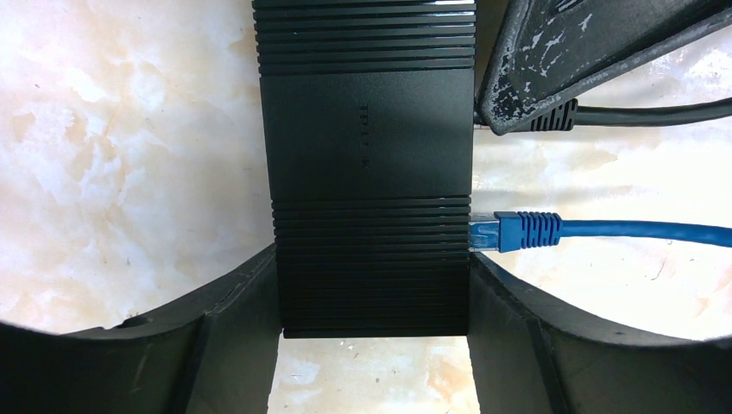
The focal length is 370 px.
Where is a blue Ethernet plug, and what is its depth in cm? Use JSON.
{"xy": [509, 230], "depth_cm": 13.5}
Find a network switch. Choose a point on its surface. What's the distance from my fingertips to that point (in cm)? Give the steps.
Where the fingertips would meet: pixel (372, 255), depth ≈ 14.9 cm
Network switch: pixel (370, 130), depth ≈ 11.5 cm
Ahead = object depth - fingertip depth = 11.5 - 14.9 = -3.4 cm
Right of the fingertips ≈ 0.0 cm
Down from the fingertips ≈ -4.3 cm
Total distance = √(ahead² + right² + down²) = √((-3.4)² + 0.0² + (-4.3)²) = 5.5 cm
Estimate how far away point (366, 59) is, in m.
0.110
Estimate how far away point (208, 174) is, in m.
0.143
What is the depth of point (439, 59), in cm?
11.1
